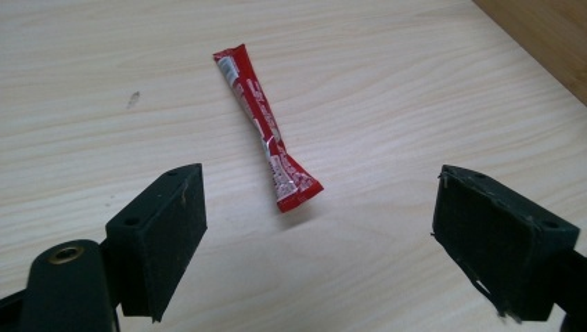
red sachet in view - Yes
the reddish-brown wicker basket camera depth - Not visible
